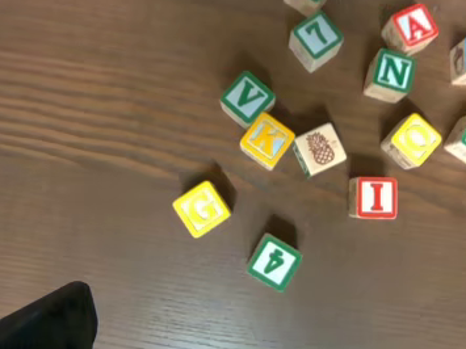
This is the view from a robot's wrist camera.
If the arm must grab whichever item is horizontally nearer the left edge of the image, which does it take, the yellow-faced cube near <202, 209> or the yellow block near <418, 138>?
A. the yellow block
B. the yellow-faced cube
B
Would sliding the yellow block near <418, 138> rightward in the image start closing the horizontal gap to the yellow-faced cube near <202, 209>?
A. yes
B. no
B
